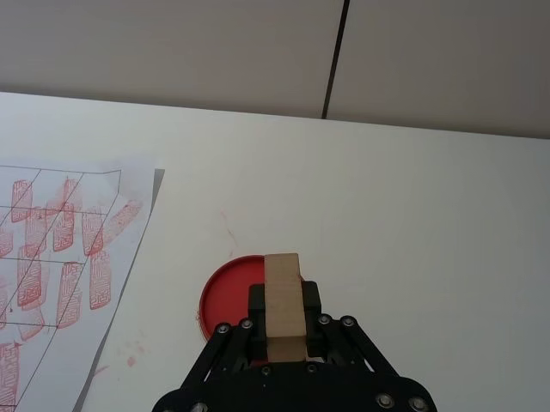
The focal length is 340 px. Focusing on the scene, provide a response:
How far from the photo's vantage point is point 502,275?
22.0 centimetres

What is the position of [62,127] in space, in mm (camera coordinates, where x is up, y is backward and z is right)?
(65, -277, -175)

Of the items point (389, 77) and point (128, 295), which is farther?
point (389, 77)

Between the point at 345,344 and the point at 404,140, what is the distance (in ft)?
0.667

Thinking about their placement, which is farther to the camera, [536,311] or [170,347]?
[536,311]

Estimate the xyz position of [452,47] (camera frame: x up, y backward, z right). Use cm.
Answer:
(12.1, -25.5, 13.5)

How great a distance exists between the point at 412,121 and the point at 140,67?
9.64 inches

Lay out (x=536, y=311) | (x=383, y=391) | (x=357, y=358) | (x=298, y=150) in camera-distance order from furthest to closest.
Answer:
(x=298, y=150), (x=536, y=311), (x=357, y=358), (x=383, y=391)

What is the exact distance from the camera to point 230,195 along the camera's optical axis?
0.802ft

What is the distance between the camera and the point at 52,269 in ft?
0.669

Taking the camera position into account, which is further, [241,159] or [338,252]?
[241,159]

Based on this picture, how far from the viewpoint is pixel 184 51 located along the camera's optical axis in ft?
0.905

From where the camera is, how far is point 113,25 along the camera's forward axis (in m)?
0.265

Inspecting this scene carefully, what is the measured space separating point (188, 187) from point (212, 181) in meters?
0.018

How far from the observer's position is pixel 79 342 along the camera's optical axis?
0.181 meters

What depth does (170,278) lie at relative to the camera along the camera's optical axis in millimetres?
206

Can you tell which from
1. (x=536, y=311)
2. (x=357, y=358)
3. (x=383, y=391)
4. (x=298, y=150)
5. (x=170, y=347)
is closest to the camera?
(x=383, y=391)

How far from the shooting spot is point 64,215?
22.6 centimetres

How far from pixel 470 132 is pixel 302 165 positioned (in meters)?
0.171

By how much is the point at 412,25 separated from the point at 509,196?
0.491ft

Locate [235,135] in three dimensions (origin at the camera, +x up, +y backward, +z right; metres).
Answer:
(0.059, -0.280, -0.032)

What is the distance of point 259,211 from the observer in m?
0.238

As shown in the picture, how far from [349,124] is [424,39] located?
0.083m
